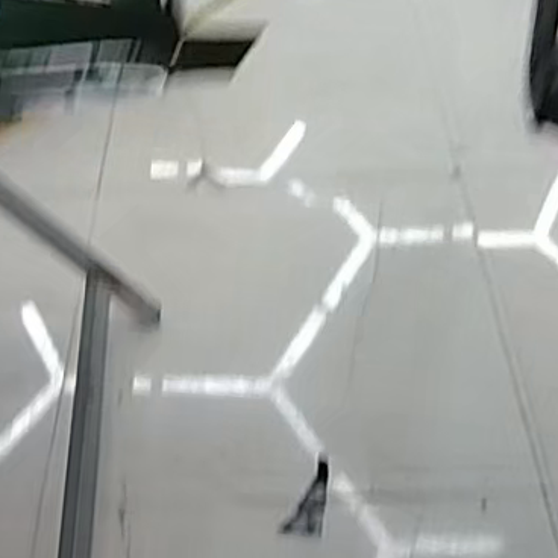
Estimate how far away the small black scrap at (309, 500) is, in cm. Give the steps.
Endpoints: (326, 459), (284, 535)
Actual size: about 10.3 cm
Apparent size = sqrt((326 - 284)^2 + (535 - 459)^2) = 87 px
Focal length: about 880 px
Distance from the camera = focal length * actual size / apparent size = 880 * 10.3 / 87 = 104.2 cm
